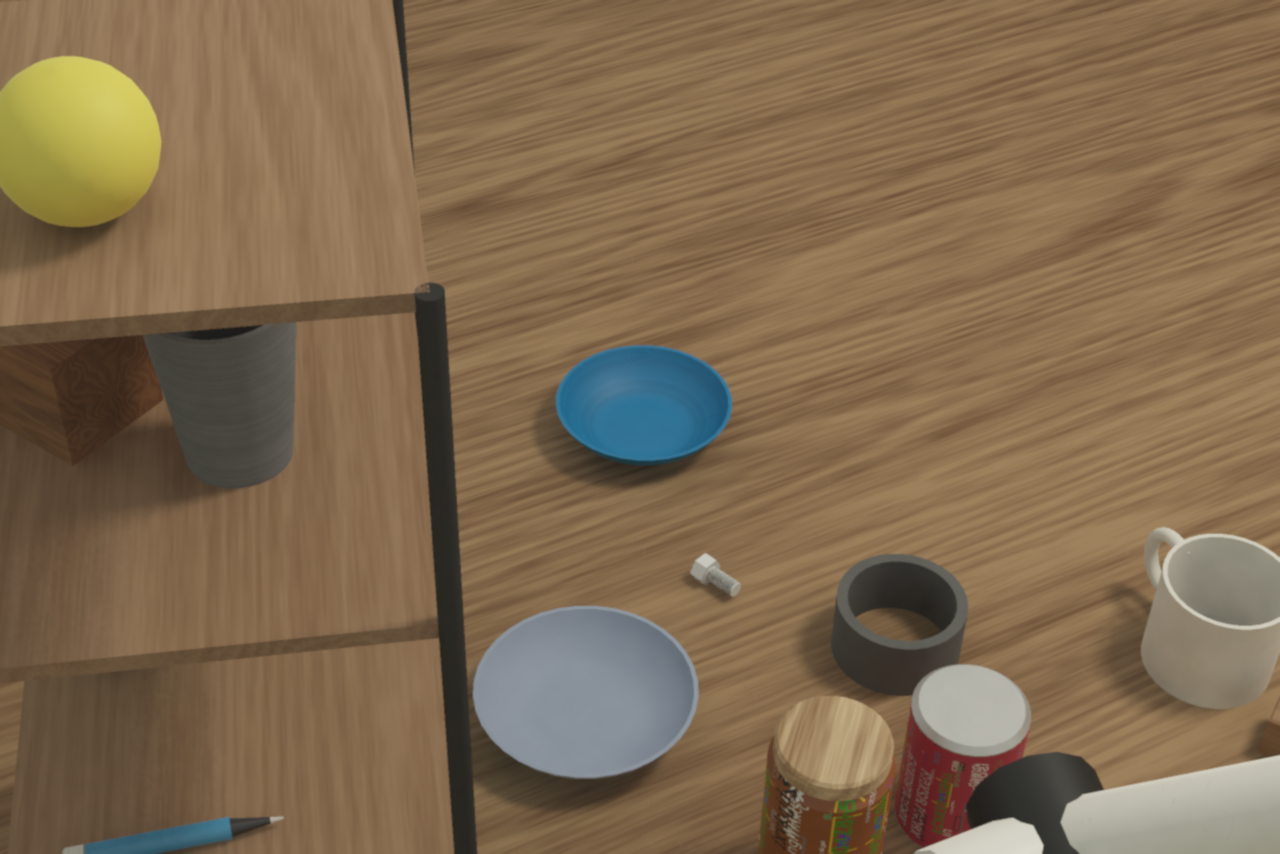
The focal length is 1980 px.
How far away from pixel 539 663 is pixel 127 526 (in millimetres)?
488

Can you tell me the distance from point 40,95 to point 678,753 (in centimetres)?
72.1

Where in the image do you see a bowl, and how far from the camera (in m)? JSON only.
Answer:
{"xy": [643, 404], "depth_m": 1.594}

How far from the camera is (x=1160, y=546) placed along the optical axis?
4.888 feet

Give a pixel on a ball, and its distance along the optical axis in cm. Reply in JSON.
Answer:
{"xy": [76, 142], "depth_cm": 75.2}

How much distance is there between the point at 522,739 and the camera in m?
1.329

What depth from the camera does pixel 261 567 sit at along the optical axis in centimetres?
91.9

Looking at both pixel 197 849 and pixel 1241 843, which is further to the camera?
pixel 197 849

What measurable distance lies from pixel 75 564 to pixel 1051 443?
2.900 feet

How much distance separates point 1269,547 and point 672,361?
0.484 metres

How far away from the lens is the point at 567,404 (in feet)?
5.138

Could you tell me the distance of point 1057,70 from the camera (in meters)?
1.999

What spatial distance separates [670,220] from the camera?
70.55 inches

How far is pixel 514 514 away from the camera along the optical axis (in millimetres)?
1502

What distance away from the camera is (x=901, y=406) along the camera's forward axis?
5.266ft

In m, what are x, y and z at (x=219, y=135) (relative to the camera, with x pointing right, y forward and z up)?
(-0.180, 0.849, 0.125)

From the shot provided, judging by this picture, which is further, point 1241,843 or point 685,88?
point 685,88

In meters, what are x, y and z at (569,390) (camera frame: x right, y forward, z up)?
(-0.056, 1.575, 0.029)

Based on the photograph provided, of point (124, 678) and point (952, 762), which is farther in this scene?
point (952, 762)
